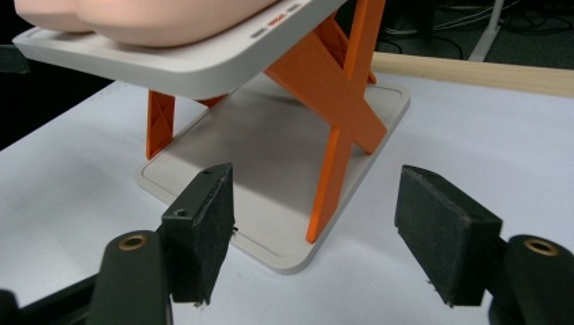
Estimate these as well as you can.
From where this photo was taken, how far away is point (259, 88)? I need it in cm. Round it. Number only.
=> 42
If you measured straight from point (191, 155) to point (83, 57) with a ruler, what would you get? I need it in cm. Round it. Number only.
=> 20
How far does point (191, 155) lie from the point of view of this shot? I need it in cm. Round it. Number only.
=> 35
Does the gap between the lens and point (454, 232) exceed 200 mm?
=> nope
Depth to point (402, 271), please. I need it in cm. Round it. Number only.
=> 22
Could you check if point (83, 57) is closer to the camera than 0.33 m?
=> yep
